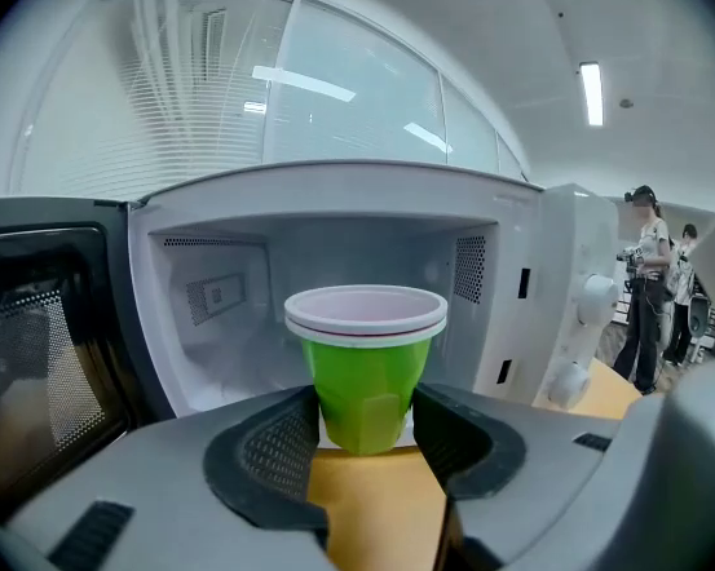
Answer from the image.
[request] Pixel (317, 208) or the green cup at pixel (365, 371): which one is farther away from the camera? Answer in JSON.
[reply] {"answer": "pixel (317, 208)"}
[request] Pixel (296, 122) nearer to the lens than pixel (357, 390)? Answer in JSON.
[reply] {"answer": false}
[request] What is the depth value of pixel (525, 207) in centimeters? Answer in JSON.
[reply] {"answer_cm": 11.6}
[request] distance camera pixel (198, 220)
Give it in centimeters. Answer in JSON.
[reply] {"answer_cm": 11.9}
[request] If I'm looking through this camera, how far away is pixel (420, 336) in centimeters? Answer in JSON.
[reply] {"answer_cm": 6.8}
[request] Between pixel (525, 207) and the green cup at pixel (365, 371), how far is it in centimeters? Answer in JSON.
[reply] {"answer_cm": 16.4}
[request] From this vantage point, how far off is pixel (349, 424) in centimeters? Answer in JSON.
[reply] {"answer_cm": 8.2}
